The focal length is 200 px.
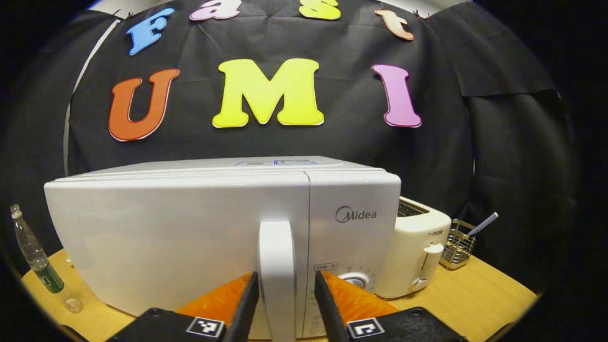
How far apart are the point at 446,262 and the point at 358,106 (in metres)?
0.59

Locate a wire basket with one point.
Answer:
[458,247]

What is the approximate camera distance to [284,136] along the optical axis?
604 mm

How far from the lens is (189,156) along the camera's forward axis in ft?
1.77

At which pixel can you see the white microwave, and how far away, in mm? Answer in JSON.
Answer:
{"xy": [176, 239], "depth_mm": 110}

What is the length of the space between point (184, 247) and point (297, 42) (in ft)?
2.56

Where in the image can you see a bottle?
[36, 251]

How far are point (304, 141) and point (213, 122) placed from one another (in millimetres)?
296

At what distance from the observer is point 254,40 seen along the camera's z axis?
0.56 metres

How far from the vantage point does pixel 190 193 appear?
4.48 inches

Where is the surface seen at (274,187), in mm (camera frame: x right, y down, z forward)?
(-18, 11, 120)

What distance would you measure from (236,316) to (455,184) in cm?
87.3

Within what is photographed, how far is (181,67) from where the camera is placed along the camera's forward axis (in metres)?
0.51

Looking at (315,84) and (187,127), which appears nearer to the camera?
(187,127)

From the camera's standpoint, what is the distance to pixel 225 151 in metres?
0.57

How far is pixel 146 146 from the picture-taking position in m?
0.49

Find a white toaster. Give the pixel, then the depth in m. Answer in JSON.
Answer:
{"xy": [415, 245], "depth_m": 0.214}

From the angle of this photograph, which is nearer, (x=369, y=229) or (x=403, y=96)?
(x=369, y=229)

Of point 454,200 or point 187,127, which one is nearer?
point 187,127

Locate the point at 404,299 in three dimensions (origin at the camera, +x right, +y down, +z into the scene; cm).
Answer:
(17.3, 23.4, 23.0)

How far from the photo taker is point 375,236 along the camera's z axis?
0.13m
